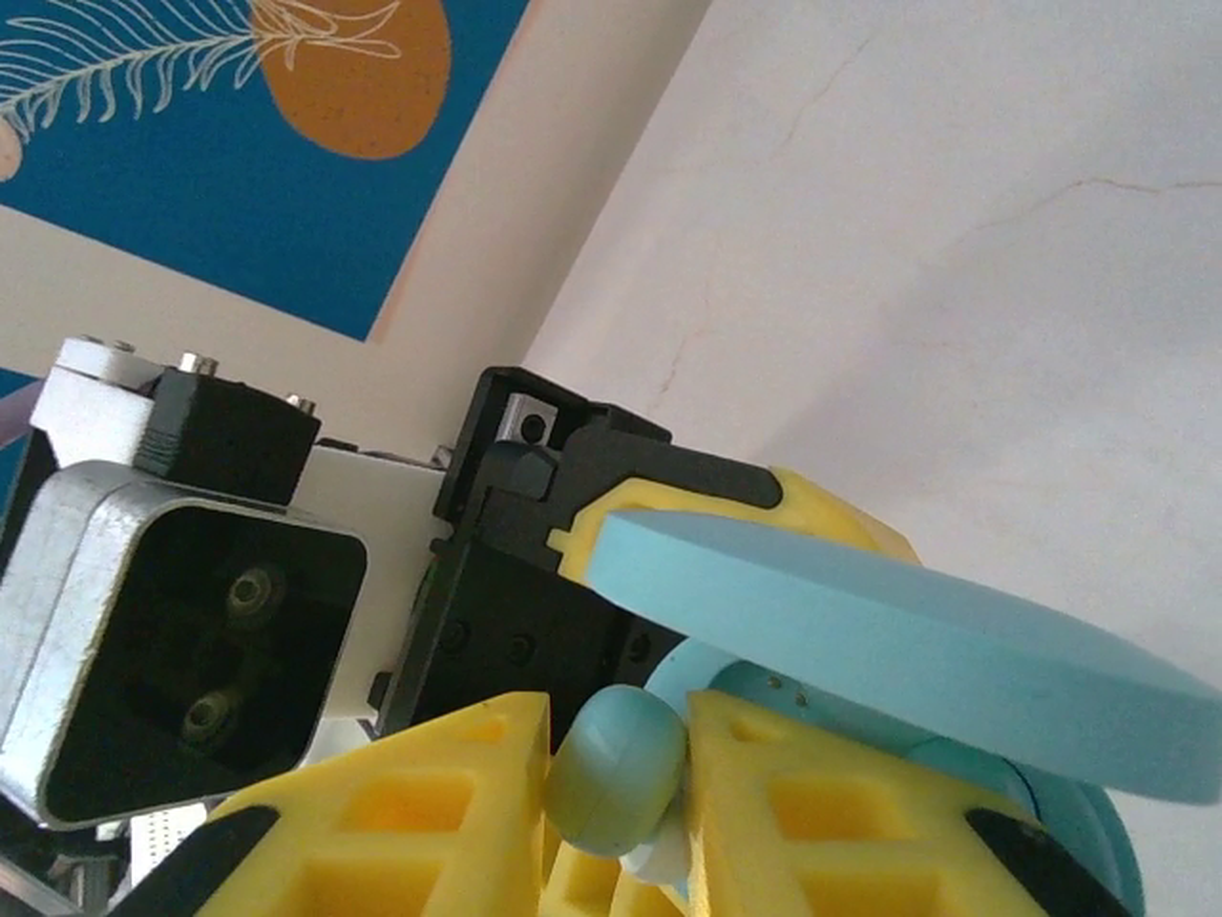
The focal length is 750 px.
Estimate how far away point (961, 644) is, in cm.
5.5
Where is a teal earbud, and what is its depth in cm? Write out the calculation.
Position in the image: (621, 746)
Endpoints: (578, 846), (658, 698)
Span in the image = √((658 − 578)² + (846 − 698)²) = 168 px
True span ≈ 1.8 cm
Depth = focal length × true span / span in the image = 750 × 1.8 / 168 = 8.0 cm
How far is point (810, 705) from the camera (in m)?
0.091
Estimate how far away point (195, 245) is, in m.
0.608
